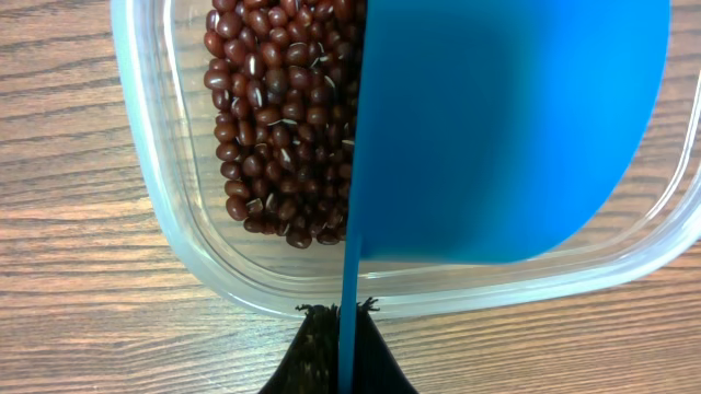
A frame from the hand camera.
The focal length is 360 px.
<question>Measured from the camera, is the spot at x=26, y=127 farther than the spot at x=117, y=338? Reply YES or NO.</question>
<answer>NO</answer>
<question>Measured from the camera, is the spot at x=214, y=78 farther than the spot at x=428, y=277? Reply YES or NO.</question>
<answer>NO</answer>
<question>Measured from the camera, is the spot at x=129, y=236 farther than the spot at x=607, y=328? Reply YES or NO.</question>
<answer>NO</answer>
